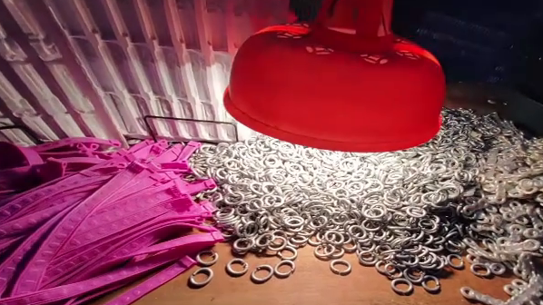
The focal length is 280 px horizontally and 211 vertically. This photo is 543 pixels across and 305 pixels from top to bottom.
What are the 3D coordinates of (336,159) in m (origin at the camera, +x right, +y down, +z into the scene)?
(0.118, 0.015, 0.513)

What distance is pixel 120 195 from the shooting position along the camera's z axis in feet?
1.353

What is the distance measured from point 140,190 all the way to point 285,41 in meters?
0.309

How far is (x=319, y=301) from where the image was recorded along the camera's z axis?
31.0cm

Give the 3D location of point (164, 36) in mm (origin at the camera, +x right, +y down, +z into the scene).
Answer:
(-126, -182, 470)

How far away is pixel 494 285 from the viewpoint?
1.040 ft

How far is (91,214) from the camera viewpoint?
14.60 inches

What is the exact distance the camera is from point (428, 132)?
1.071ft

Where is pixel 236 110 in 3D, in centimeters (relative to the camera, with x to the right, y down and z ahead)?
(-3.3, -5.5, 34.9)

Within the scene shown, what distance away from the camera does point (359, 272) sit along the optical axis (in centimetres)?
34.6

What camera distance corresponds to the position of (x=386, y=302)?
0.300m

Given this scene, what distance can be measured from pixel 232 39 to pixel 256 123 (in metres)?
0.213

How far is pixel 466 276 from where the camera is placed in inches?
13.13

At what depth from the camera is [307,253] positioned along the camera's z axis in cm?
38.2
